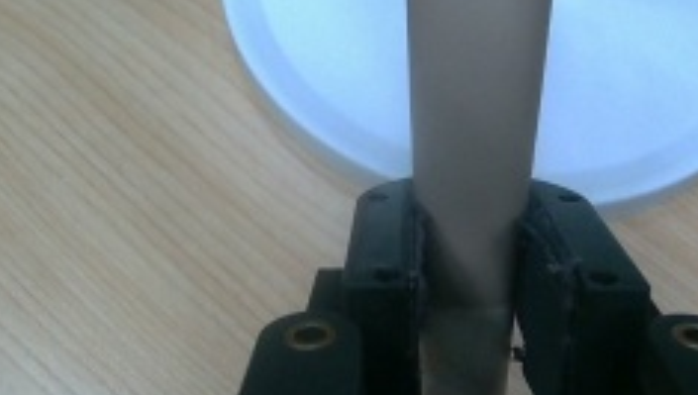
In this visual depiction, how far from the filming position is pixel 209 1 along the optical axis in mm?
247

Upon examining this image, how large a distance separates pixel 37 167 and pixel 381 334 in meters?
0.176

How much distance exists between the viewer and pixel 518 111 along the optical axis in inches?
3.08

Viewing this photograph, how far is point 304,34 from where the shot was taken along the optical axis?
0.224 meters

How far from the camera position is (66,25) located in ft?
0.799

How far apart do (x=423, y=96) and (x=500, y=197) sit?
1.7cm

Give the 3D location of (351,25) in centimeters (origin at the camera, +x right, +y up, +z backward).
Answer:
(0.2, 5.9, -22.5)

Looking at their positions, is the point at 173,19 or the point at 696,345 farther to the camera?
the point at 173,19

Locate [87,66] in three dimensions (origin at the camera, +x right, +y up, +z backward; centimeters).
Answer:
(-9.1, 4.6, -23.5)

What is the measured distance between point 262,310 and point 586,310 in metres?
0.131

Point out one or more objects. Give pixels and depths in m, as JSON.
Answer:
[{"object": "pale handle", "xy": [473, 75], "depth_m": 0.075}]

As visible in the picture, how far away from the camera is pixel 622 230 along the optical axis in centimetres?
19.5

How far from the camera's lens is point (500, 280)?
92 millimetres

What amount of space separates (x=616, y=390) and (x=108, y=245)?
0.542ft

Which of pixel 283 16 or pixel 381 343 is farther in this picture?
pixel 283 16

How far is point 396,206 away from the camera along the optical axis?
9.4 centimetres

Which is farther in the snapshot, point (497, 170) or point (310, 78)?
point (310, 78)

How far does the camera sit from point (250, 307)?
19.1 centimetres
